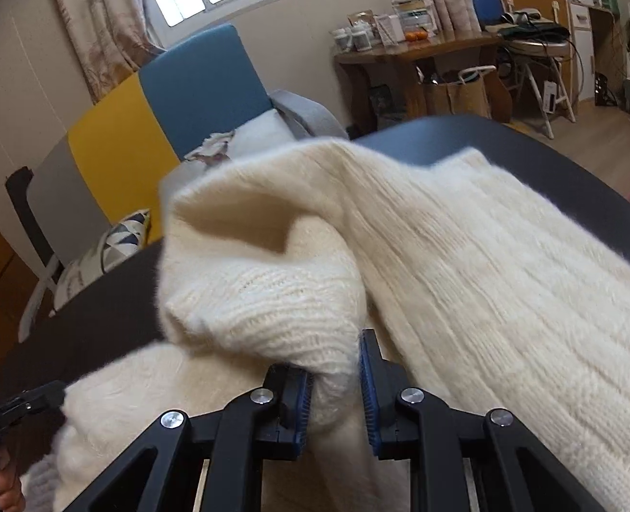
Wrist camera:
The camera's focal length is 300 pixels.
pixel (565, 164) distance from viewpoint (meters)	0.229
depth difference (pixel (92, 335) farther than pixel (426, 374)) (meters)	0.218
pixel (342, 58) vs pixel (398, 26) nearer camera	pixel (398, 26)
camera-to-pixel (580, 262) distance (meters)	0.115
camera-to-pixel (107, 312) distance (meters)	0.364
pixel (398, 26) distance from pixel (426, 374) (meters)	1.331
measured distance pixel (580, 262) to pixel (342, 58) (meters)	1.388
